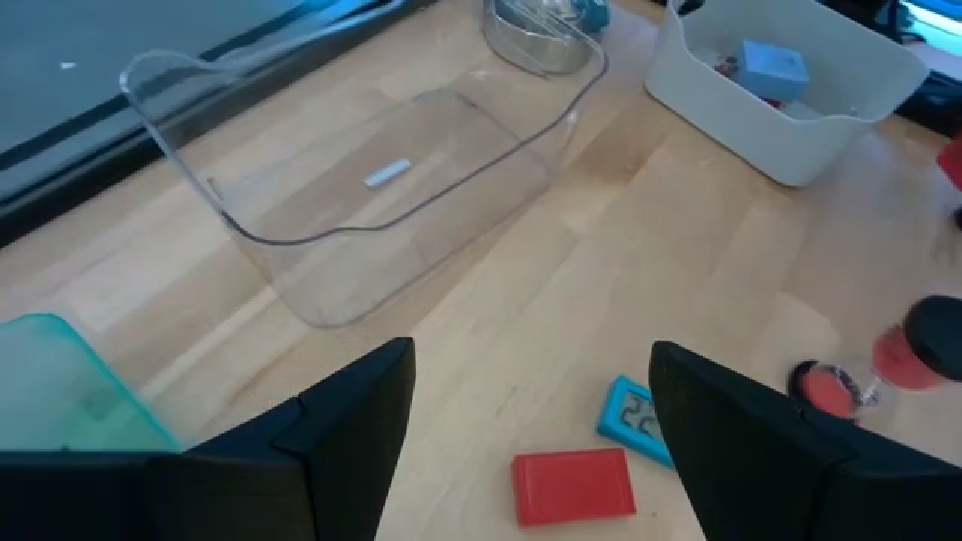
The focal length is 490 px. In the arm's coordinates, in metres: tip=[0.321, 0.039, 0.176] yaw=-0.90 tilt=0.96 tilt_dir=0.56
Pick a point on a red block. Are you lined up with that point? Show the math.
Red block: pixel (573, 486)
Where the gripper would land, going straight down: (454, 506)
Error right in the image ≈ 0.062 m
Error up in the image ≈ 0.009 m
Image right, in the arm's axes = (cos(yaw), sin(yaw)) = (cos(-0.90), sin(-0.90)) = (0.622, -0.783)
Image up, in the arm's axes = (-sin(yaw), cos(yaw)) = (0.783, 0.622)
Move = error right · image right + error up · image up = 0.062 · (0.622, -0.783) + 0.009 · (0.783, 0.622) = (0.046, -0.043) m
New position = tip + move = (0.321, 0.039) + (0.046, -0.043) = (0.367, -0.004) m
Distance to move = √(0.046² + (-0.043)²) = 0.063 m
Lined up (within 0.02 m)? 0.063 ≥ 0.02, so no
